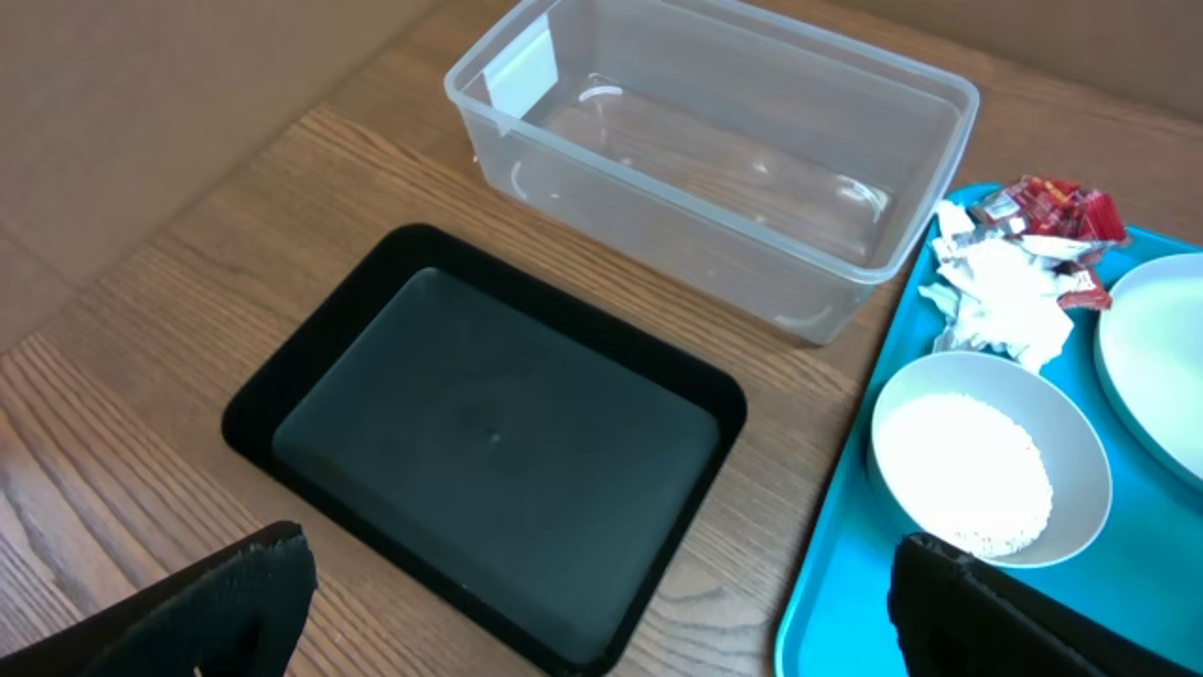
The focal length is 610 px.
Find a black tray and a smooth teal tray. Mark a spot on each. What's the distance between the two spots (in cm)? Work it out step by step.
Black tray: pixel (499, 431), depth ≈ 39.1 cm
Smooth teal tray: pixel (1130, 582), depth ≈ 33.2 cm
Gap in the image plane ≈ 36.4 cm
Depth gap = 39.1 - 33.2 = 5.9 cm
Total distance = √(gap in the image plane² + depth gap²) = √(36.4² + 5.9²) = 36.9 cm
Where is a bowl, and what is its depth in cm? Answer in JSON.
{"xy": [974, 375], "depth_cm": 36.0}
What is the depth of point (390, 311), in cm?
43.7
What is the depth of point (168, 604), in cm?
6.6
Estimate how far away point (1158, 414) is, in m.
0.375
